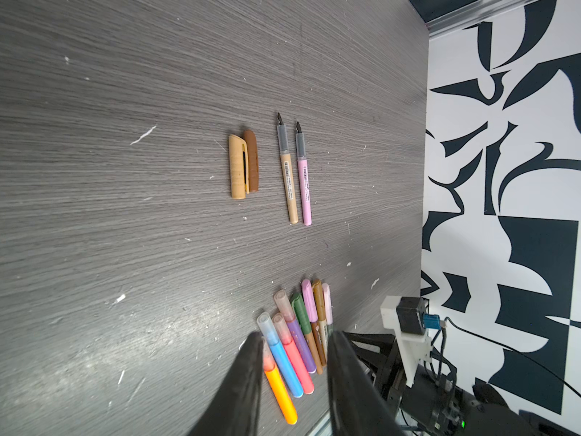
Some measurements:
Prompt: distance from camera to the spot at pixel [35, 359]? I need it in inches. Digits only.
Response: 6.3

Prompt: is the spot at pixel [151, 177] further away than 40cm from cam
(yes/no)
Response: No

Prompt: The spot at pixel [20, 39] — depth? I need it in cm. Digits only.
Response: 14.1

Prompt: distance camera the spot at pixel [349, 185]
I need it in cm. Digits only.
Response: 40.1

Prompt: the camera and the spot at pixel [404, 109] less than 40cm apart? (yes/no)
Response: No

